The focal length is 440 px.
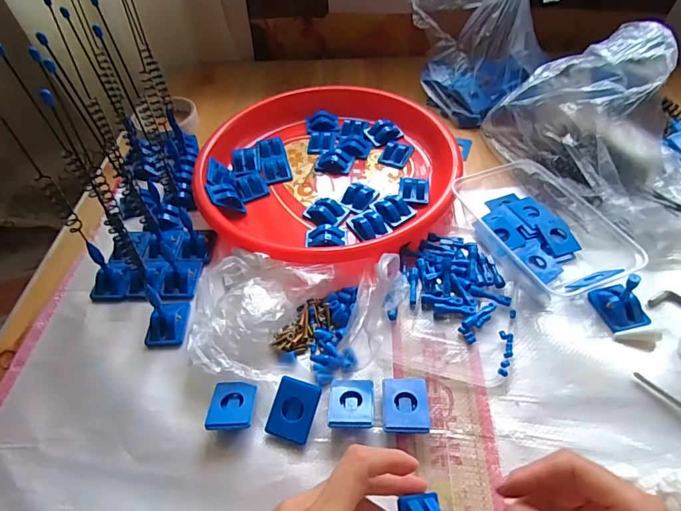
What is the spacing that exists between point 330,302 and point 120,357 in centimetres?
19.3

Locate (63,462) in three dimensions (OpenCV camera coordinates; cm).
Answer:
(-20.9, 15.6, 33.5)

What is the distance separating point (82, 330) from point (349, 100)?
42.0 centimetres

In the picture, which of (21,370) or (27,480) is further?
(21,370)

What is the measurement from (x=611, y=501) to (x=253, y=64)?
0.76 meters

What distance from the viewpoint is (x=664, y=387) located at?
346mm

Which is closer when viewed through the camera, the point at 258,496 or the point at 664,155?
the point at 258,496

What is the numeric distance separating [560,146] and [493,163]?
0.09m

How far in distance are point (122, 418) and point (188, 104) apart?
455 mm

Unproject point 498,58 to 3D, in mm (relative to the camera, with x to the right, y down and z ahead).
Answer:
(199, -248, 557)

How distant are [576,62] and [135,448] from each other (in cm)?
56.5

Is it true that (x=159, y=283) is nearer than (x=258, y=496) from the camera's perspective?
No

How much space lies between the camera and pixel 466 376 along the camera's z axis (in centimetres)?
36.3

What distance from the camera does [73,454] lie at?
33.9 centimetres

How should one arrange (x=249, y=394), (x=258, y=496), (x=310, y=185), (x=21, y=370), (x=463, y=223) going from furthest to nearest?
(x=310, y=185) → (x=463, y=223) → (x=21, y=370) → (x=249, y=394) → (x=258, y=496)

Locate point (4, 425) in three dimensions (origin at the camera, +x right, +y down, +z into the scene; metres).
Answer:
(-0.271, 0.137, 0.358)

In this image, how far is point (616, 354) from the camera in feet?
1.22

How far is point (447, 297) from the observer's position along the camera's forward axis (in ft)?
1.33

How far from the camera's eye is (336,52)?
76.7cm

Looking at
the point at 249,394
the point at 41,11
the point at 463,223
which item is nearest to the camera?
the point at 249,394

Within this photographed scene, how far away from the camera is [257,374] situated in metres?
0.36

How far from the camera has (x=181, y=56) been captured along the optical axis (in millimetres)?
748

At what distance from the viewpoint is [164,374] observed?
15.02 inches
